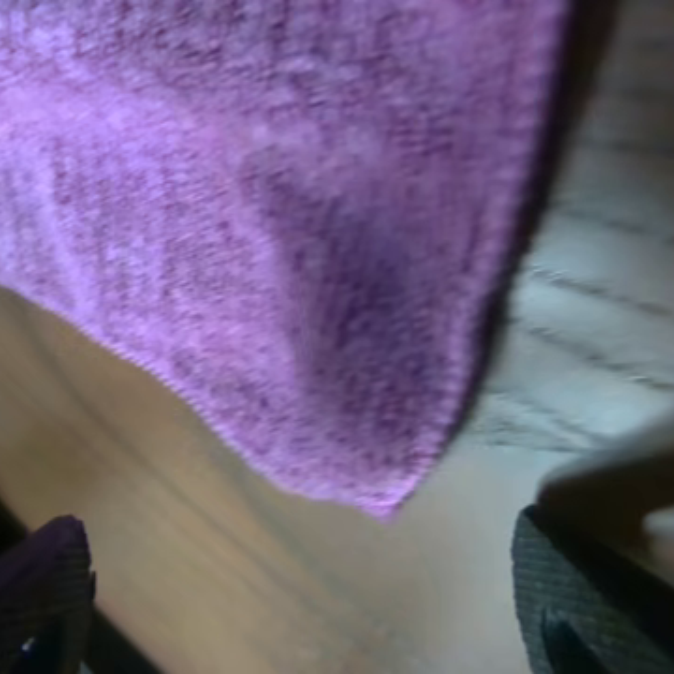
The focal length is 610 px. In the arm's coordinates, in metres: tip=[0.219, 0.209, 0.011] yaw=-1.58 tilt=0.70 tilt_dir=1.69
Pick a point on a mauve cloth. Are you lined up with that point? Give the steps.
Mauve cloth: pixel (225, 171)
Going straight down, the gripper lands at: (376, 472)
Offset right in the picture: about -0.032 m
Offset up in the picture: about 0.051 m
Picture right, in the arm's axes = (cos(yaw), sin(yaw)) = (cos(-1.58), sin(-1.58)) = (-0.009, -1.000)
Picture up, in the arm's axes = (-sin(yaw), cos(yaw)) = (1.000, -0.009)
Move = offset right * picture right + offset up * picture up = -0.032 * (-0.009, -1.000) + 0.051 * (1.000, -0.009) = (0.051, 0.032) m
New position = tip + move = (0.219, 0.209) + (0.051, 0.032) = (0.270, 0.241) m
Distance to move = sqrt(0.051^2 + 0.032^2) = 0.060 m
Lined up (within 0.02 m)? 0.060 >= 0.02, so no
